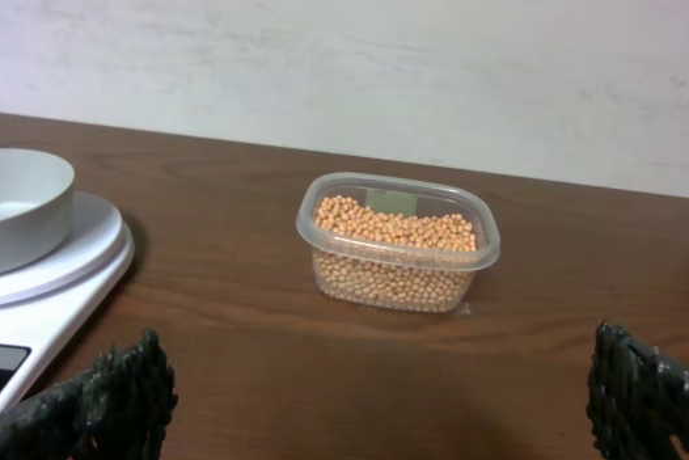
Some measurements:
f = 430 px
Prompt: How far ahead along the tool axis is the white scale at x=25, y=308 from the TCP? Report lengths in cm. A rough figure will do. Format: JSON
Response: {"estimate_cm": 16}

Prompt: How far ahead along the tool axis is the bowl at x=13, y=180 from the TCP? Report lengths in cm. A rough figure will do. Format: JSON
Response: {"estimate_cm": 24}

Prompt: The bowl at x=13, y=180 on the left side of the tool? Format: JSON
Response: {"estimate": true}

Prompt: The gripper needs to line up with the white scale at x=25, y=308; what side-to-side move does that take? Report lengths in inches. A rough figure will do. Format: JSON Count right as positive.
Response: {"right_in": -9}

